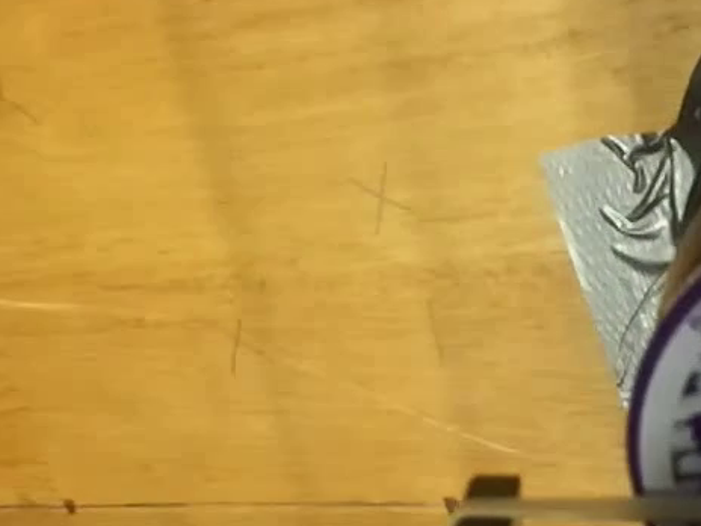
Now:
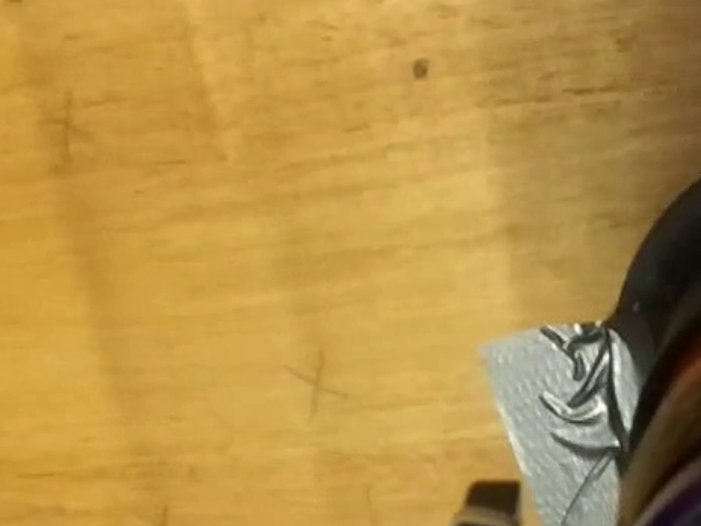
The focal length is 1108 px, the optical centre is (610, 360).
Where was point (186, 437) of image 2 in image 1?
[258, 251]
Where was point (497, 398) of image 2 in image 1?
[558, 211]
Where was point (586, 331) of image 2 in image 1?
[647, 141]
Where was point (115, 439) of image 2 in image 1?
[191, 252]
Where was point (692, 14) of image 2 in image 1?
out of view
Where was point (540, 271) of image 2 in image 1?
[602, 77]
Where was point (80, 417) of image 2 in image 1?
[158, 230]
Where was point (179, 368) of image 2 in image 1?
[249, 180]
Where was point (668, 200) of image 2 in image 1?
out of view
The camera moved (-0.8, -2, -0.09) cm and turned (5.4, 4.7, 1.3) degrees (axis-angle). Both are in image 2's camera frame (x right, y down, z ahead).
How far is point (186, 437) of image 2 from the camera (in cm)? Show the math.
In image 1: (258, 251)
Lens distortion: small
Without the rotation = (258, 251) rotated by (-5.4, -4.7, -1.3) degrees = (156, 363)
Parallax in y = 363 - 437 = -74 px
Pixels from centre = 363 - 360 = 3 px
Depth = (focal length * move down - pixels from centre * move ahead) / parallax = (1108 * (-2) - 3 * (-0.09)) / (-74) = (-2216 - (-0.27)) / (-74) = -2215.73 / (-74) = 29.9 cm
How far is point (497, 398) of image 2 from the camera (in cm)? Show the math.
In image 1: (558, 211)
Lens distortion: small
Without the rotation = (558, 211) rotated by (-5.4, -4.7, -1.3) degrees = (465, 318)
Parallax in y = 318 - 398 = -80 px
Pixels from centre = 318 - 360 = -42 px
Depth = (focal length * move down - pixels from centre * move ahead) / parallax = (1108 * (-2) - (-42) * (-0.09)) / (-80) = (-2216 - 3.78) / (-80) = -2219.78 / (-80) = 27.7 cm
